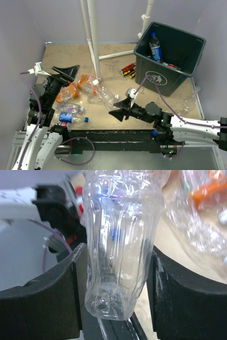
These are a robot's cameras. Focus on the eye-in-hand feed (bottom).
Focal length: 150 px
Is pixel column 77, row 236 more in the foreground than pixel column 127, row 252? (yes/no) no
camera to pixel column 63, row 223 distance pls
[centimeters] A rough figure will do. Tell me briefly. Approximately 40 cm.
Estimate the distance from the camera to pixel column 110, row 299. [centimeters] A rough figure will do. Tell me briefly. Looks like 12 cm.
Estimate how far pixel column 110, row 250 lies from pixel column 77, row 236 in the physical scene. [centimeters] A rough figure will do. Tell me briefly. About 34 cm, straight-line.
